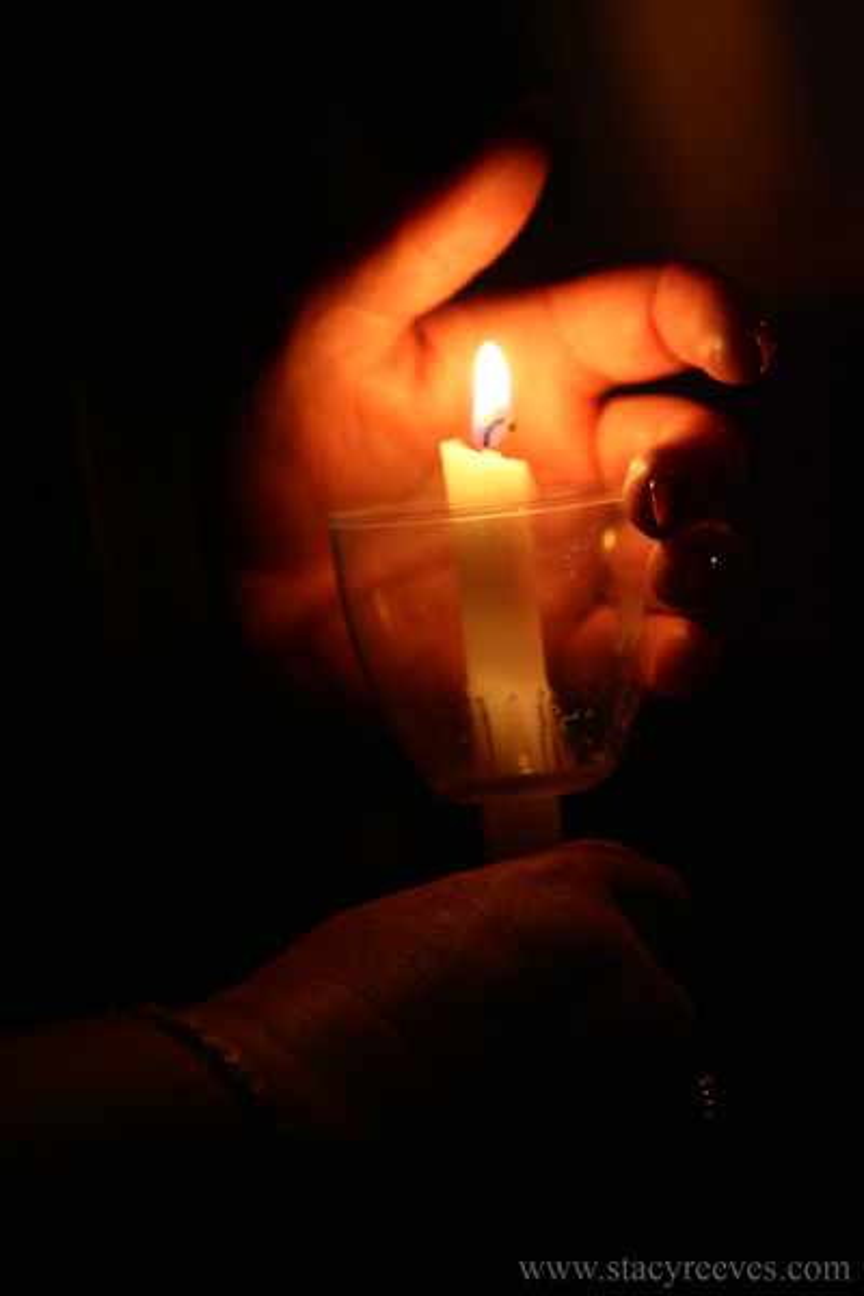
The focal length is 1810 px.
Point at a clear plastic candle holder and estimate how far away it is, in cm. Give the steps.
Location: (500, 638)
Edge pixels: (372, 513), (618, 759)
Apparent size = sqrt((618 - 372)^2 + (759 - 513)^2) = 348 px
True size ≈ 8.4 cm
Distance from the camera = focal length * true size / apparent size = 1810 * 8.4 / 348 = 43.7 cm
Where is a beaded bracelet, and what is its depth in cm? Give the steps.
Location: (217, 1063)
Edge pixels: (135, 1005), (284, 1130)
Apparent size = sqrt((284 - 135)^2 + (1130 - 1005)^2) = 194 px
True size ≈ 4.0 cm
Distance from the camera = focal length * true size / apparent size = 1810 * 4.0 / 194 = 37.3 cm
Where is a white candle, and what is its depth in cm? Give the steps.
Location: (502, 621)
Edge pixels: (480, 348), (523, 849)
Apparent size = sqrt((523 - 480)^2 + (849 - 348)^2) = 503 px
True size ≈ 11.8 cm
Distance from the camera = focal length * true size / apparent size = 1810 * 11.8 / 503 = 42.5 cm
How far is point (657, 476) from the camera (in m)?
0.432
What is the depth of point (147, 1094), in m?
0.368
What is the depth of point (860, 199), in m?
0.522
